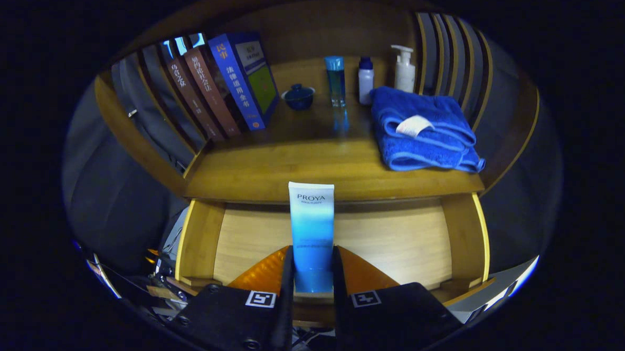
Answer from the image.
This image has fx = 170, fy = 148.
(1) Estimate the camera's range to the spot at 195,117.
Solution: about 12.5 inches
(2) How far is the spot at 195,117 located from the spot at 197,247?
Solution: about 13.3 inches
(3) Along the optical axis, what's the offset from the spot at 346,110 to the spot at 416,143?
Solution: about -6.7 inches
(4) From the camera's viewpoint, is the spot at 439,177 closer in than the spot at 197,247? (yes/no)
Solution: yes
